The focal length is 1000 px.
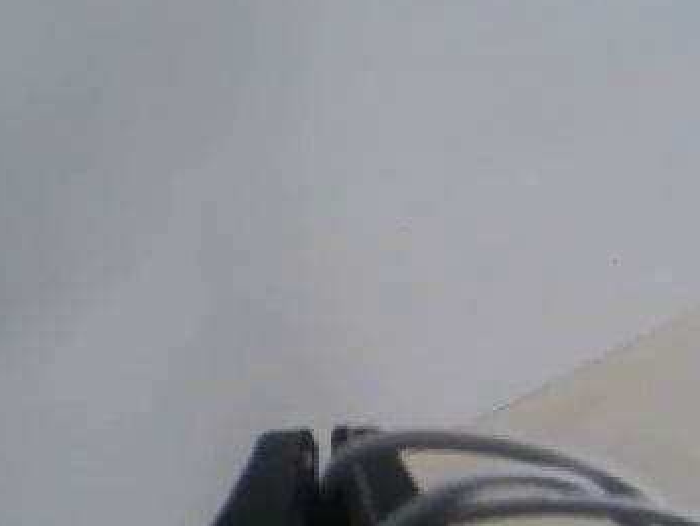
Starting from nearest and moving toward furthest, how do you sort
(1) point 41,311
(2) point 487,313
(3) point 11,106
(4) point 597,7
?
(3) point 11,106 < (1) point 41,311 < (4) point 597,7 < (2) point 487,313

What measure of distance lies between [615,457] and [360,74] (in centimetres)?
32.8

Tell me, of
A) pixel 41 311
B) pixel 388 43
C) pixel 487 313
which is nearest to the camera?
pixel 41 311

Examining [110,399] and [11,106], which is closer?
[11,106]

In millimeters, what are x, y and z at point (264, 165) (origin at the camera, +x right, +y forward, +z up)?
(-45, 527, 52)

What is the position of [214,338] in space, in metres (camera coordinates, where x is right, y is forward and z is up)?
(-0.076, 0.558, -0.042)

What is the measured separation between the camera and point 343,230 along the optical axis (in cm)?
57.8

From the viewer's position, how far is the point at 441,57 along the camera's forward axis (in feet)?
1.85

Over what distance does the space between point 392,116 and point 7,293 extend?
0.23 m

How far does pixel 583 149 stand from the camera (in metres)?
0.66

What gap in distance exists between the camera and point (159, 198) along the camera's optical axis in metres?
0.50

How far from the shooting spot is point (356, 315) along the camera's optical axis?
2.012ft

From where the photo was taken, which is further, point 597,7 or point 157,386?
point 597,7

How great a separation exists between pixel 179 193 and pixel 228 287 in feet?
0.22

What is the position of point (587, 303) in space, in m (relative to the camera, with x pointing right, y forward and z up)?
(0.173, 0.739, -0.029)

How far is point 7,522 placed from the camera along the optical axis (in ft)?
1.76

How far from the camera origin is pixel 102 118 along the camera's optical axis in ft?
1.52

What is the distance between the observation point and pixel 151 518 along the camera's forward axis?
0.59 meters

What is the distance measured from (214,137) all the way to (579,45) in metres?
0.25

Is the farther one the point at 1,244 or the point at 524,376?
the point at 524,376

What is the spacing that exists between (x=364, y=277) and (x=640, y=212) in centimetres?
23.9

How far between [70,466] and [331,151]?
0.22m

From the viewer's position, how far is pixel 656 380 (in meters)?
0.76
